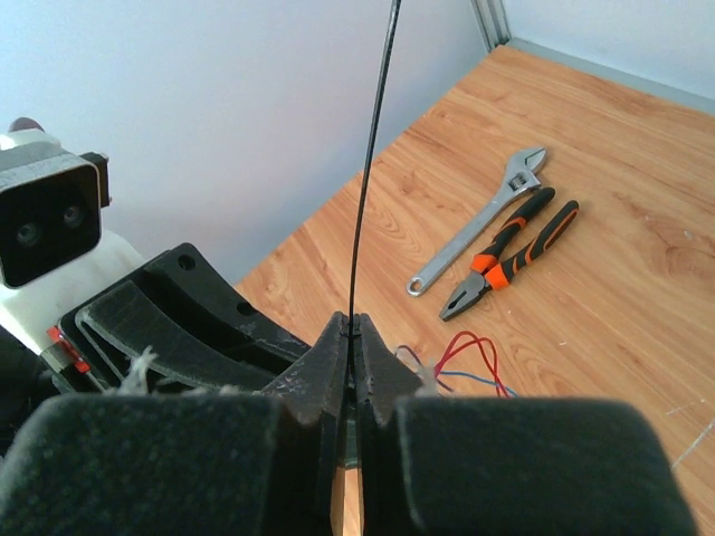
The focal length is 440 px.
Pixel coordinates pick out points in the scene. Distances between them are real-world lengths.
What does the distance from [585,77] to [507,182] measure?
0.636 ft

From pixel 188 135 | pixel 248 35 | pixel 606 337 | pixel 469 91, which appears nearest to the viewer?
pixel 606 337

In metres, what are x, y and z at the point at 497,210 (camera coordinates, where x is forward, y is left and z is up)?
(0.539, -0.178, 0.068)

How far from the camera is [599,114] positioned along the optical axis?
54.2 centimetres

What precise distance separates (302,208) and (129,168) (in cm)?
27.9

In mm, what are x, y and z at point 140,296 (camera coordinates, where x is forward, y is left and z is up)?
(162, 81, -12)

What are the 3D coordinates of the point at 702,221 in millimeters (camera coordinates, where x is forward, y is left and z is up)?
(422, -342, 43)

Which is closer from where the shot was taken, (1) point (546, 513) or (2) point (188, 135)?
(1) point (546, 513)

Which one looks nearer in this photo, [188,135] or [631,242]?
[631,242]

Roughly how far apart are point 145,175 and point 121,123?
0.259 ft

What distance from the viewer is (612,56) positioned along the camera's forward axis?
22.57 inches

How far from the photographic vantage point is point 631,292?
1.391ft

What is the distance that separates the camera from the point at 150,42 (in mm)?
529

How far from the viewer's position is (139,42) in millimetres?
524

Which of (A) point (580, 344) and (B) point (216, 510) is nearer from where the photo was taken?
(B) point (216, 510)

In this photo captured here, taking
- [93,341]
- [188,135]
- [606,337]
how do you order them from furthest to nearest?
[188,135] → [606,337] → [93,341]

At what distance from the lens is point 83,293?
0.550 feet

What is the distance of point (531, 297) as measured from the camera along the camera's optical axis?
0.473m

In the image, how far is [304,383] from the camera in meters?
0.085

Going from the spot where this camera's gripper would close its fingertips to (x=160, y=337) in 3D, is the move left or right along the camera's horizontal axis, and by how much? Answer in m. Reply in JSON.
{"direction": "left", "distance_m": 0.064}

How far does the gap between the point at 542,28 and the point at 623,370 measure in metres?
0.519

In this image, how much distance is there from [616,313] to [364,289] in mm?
299

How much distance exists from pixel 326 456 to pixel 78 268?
0.163 metres

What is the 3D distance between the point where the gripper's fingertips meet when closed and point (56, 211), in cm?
10.9

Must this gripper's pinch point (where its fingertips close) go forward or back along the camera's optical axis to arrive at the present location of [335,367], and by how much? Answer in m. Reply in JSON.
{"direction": "back", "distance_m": 0.054}

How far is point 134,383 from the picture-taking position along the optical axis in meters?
0.153

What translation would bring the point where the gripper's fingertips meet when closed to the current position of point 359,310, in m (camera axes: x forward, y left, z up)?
(0.433, -0.013, -0.042)
